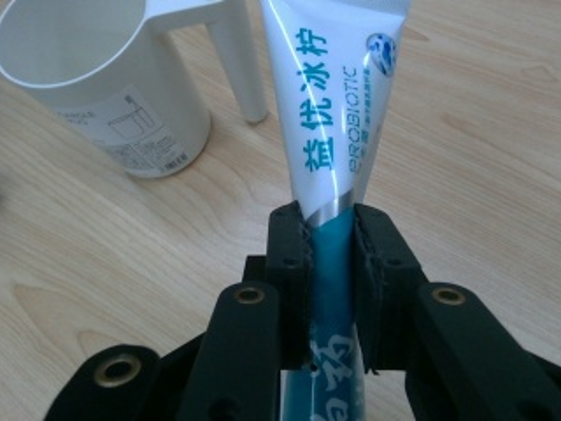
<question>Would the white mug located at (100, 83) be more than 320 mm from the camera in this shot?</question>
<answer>No.</answer>
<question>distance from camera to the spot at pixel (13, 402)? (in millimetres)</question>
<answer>Around 214 mm.</answer>
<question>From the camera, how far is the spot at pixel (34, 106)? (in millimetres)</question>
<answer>Around 297 mm.</answer>
